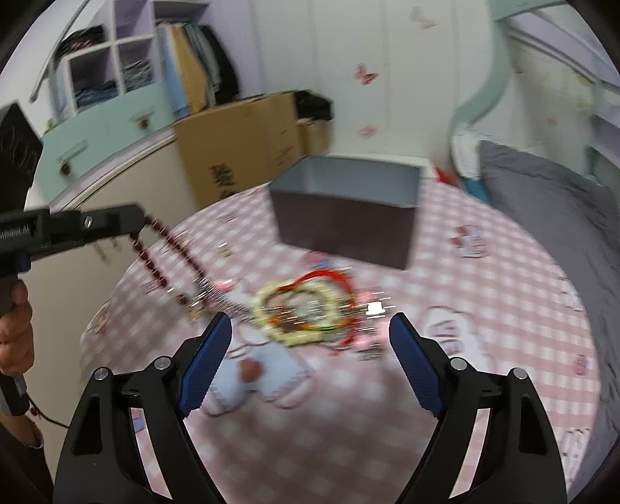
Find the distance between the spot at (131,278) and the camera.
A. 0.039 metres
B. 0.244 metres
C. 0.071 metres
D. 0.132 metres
B. 0.244 metres
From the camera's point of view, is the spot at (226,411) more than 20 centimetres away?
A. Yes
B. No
B. No
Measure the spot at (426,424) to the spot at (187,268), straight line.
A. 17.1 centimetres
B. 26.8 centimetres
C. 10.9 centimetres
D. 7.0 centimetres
B. 26.8 centimetres
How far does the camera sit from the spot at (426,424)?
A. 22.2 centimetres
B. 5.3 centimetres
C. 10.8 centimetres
C. 10.8 centimetres
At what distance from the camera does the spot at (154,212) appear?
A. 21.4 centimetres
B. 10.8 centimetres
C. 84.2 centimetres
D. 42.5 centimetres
C. 84.2 centimetres
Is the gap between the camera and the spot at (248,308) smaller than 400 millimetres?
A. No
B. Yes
B. Yes
